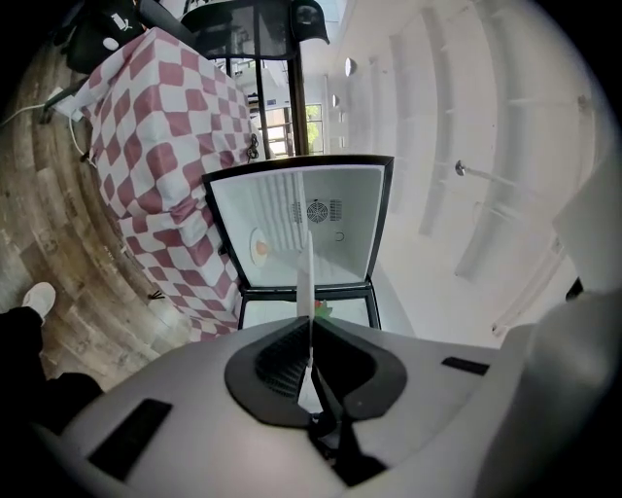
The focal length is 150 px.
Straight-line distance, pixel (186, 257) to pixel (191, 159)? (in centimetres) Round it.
25
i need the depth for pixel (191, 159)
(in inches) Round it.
11
